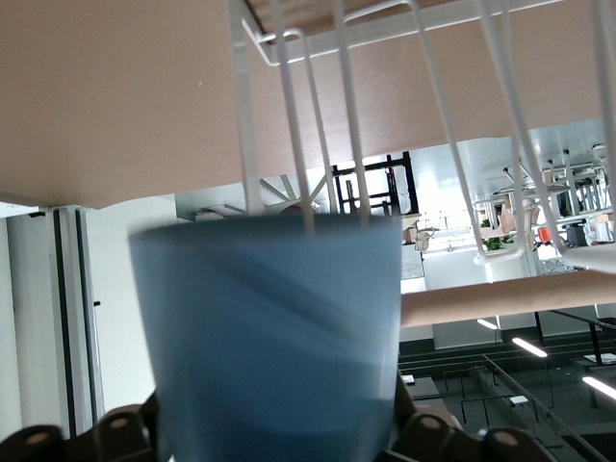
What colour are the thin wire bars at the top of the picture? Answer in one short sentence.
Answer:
The wire bars are white.
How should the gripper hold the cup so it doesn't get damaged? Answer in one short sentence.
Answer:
Grip it gently around its sides, without squeezing hard enough to bend it.
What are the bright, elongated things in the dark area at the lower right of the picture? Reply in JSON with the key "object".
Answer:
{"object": "lights"}
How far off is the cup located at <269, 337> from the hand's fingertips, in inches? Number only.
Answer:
3.2
